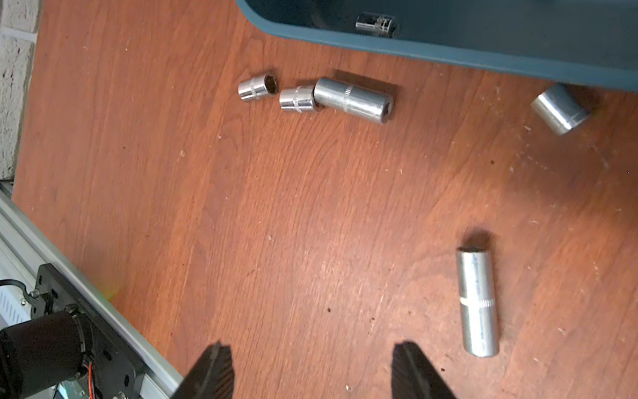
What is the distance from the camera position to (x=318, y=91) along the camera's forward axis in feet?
0.717

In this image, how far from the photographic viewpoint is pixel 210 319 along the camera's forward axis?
303 millimetres

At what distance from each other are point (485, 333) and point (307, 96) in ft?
0.514

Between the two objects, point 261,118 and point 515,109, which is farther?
point 261,118

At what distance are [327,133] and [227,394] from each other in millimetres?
166

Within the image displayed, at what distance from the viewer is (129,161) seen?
34.7cm

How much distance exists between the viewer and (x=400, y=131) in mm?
210

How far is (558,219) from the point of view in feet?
0.574

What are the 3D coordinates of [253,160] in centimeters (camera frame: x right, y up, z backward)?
(-4.9, 2.9, -26.9)

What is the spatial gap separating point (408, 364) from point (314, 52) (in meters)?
0.197

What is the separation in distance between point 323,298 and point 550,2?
0.655 ft

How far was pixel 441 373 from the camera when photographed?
210 millimetres

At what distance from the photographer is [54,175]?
16.88 inches

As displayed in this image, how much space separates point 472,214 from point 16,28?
0.616 meters

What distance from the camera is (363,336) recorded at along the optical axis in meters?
0.233

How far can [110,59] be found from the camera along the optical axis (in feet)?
1.182

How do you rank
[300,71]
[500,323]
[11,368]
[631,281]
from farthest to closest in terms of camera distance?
[11,368]
[300,71]
[500,323]
[631,281]

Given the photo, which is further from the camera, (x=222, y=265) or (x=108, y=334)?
(x=108, y=334)

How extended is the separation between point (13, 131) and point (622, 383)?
71.1cm

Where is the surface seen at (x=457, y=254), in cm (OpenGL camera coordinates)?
(7.1, -2.5, -18.8)

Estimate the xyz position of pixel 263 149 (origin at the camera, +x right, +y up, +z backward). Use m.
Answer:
(-0.041, 0.035, -0.264)

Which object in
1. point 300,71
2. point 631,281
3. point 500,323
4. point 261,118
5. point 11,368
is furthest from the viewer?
point 11,368

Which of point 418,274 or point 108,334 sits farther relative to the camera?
point 108,334
